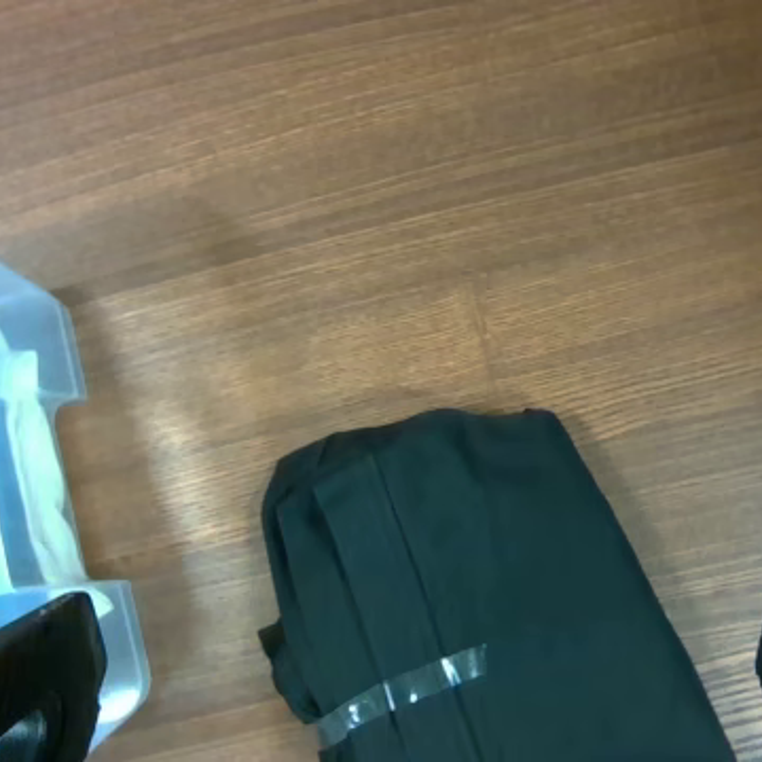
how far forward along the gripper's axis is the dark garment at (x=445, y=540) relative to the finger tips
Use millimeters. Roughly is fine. About 184 mm.
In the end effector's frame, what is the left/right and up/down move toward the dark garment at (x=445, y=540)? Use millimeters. Left by 2 mm, down by 127 mm.
